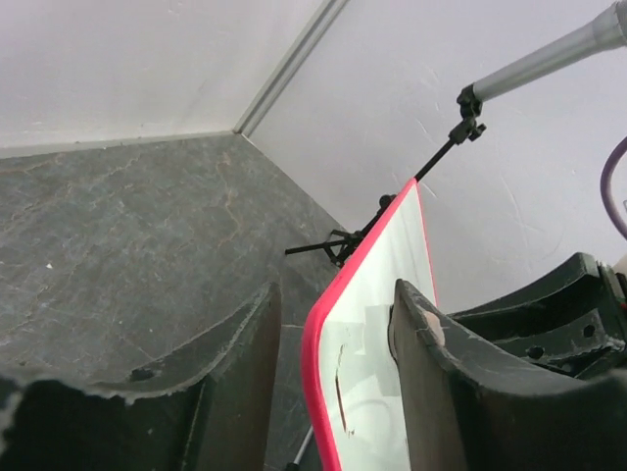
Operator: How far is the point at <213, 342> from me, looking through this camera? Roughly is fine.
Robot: 4 in
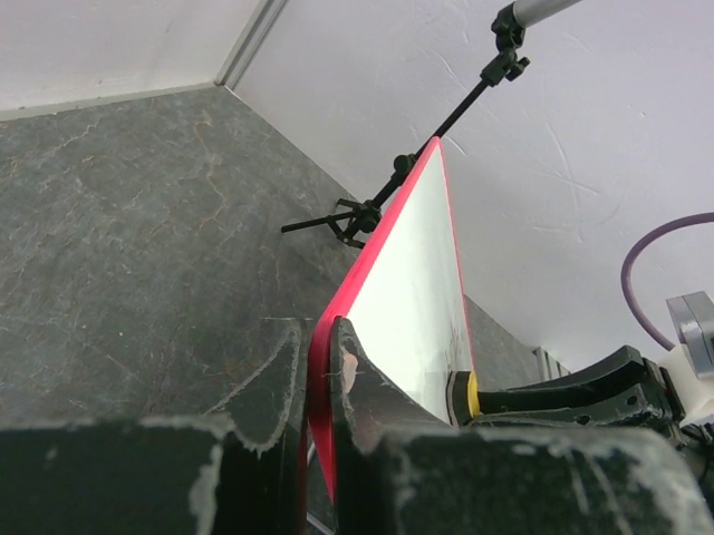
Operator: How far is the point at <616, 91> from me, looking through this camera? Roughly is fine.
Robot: 28 in
